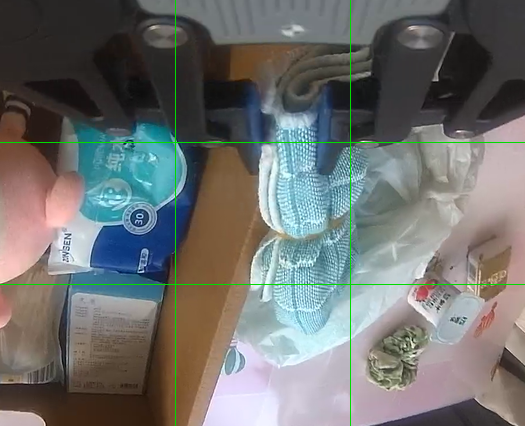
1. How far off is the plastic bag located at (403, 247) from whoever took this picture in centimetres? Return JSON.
{"value_cm": 26.8}
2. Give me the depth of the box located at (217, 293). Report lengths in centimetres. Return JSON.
{"value_cm": 22.7}
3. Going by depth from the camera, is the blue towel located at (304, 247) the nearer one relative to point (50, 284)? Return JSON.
{"value": true}
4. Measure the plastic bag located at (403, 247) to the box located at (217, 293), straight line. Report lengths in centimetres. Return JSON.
{"value_cm": 12.3}
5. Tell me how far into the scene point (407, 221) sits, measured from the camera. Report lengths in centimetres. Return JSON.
{"value_cm": 27.1}
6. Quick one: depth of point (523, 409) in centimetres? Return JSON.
{"value_cm": 54.0}
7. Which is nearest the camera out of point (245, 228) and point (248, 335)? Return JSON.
{"value": "point (245, 228)"}
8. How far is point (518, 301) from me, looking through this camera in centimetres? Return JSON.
{"value_cm": 56.7}
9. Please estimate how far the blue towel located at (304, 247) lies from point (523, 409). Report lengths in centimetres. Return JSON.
{"value_cm": 60.9}
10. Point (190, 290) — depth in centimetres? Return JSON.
{"value_cm": 26.3}
